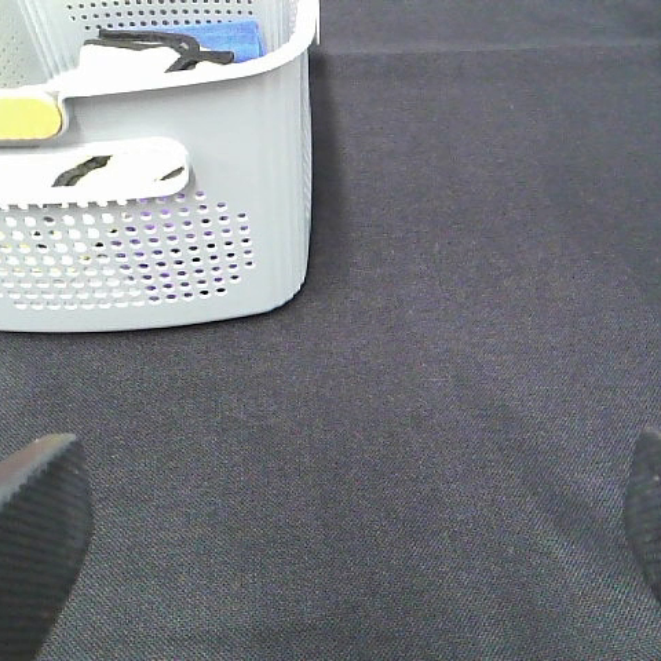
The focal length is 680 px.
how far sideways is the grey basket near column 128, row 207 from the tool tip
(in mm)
118 millimetres left
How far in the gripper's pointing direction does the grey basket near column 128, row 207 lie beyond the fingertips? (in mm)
255 millimetres
